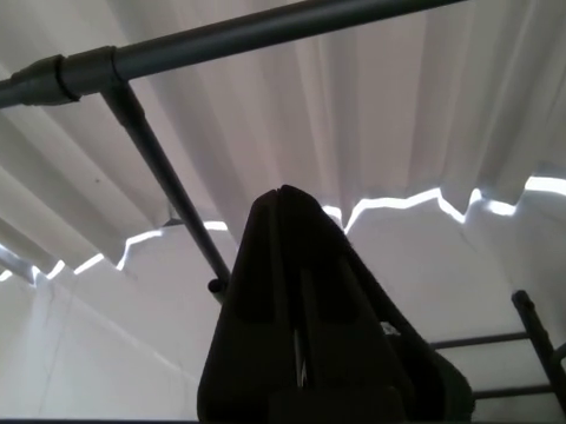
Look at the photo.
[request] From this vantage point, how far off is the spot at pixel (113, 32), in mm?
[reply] About 819 millimetres from the camera.
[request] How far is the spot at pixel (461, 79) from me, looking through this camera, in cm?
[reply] About 105.3 centimetres from the camera.
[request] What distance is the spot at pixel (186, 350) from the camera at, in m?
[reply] Depth: 1.273 metres.
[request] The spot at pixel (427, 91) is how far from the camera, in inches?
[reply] Close to 42.3 inches.
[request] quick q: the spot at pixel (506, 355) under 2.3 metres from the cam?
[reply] Yes.
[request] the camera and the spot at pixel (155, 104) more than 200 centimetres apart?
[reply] No.
